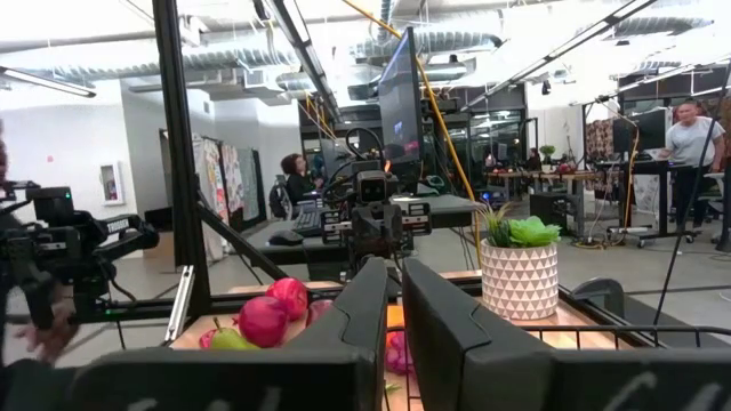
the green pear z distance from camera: 44.6 cm
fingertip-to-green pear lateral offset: Left: 17.6 cm
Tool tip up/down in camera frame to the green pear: Down
